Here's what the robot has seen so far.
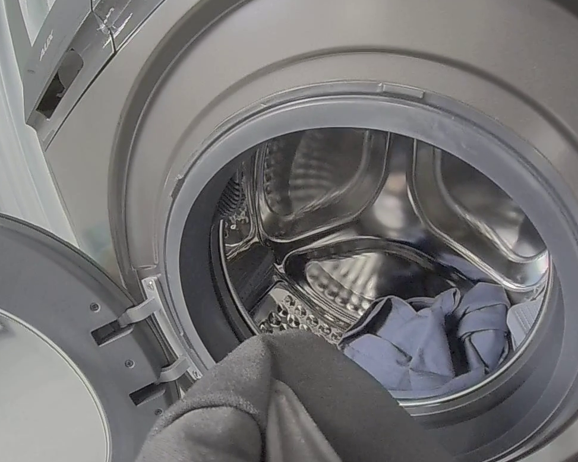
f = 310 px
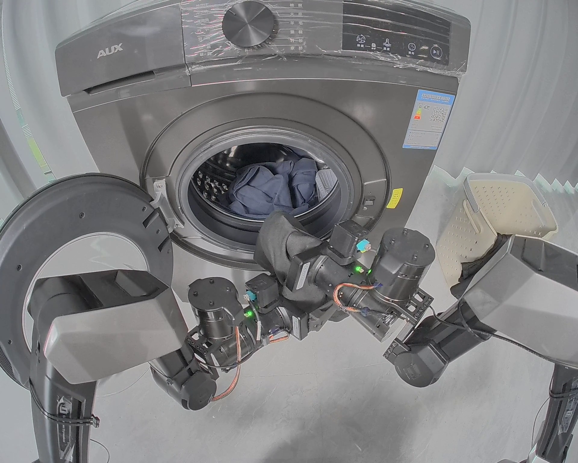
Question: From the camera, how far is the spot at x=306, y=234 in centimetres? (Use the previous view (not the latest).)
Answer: 52.3

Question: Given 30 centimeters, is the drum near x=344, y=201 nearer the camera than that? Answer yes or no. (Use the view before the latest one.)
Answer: No

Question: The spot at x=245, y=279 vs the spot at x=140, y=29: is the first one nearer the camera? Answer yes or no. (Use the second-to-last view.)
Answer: No

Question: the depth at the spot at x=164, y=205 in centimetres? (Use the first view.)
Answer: 23.6

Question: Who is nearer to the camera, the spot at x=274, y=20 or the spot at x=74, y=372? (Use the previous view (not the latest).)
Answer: spot at x=274, y=20

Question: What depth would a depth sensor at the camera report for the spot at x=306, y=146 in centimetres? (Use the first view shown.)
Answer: 47.5

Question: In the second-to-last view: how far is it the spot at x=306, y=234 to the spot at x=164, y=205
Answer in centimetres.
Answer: 31.6

